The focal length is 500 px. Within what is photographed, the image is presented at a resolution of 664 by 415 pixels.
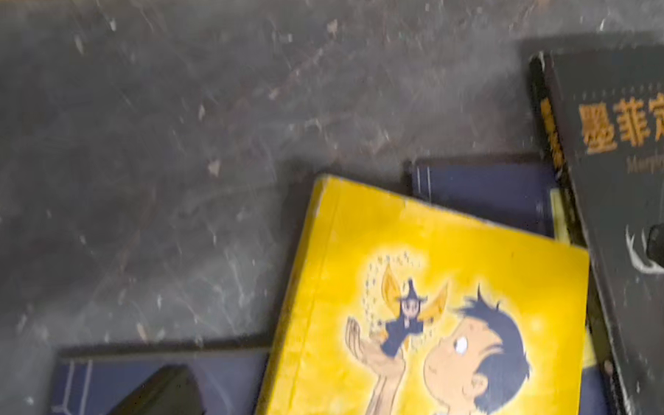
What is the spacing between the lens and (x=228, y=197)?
23.8 centimetres

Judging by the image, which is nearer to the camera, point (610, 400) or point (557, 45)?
point (610, 400)

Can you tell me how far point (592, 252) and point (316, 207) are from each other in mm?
157

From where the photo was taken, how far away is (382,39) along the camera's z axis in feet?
0.861

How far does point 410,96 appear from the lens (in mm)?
265

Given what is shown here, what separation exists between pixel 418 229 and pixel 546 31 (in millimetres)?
166

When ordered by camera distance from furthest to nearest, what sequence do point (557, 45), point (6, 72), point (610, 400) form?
point (557, 45)
point (610, 400)
point (6, 72)

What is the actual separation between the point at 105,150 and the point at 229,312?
0.269 ft

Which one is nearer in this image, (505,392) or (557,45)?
(505,392)

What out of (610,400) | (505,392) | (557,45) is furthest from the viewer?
(557,45)

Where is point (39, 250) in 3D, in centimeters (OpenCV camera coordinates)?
(-10.7, 1.2, 21.8)

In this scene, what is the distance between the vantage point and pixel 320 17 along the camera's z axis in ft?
0.833

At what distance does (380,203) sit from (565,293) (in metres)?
0.107

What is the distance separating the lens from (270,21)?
0.811 feet

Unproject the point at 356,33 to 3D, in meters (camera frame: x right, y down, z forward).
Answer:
(0.014, -0.088, 0.259)

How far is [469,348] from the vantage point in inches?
9.32

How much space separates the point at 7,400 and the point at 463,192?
0.651ft

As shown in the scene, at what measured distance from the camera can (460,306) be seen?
23.7 centimetres

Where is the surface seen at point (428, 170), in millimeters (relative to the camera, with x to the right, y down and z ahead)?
(52, -18, 256)

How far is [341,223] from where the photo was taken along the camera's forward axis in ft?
0.741

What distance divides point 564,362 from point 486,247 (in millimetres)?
66

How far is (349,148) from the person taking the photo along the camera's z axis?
25.5cm
